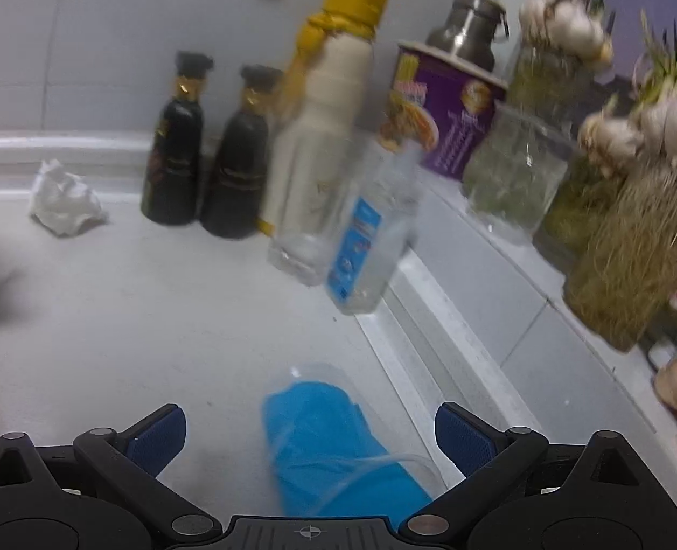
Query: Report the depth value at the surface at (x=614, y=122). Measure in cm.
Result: I'd estimate 19.7 cm.
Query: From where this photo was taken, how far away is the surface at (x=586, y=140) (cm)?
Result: It's about 21.7 cm away.
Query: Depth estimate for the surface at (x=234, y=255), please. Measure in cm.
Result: It's about 31.8 cm away.
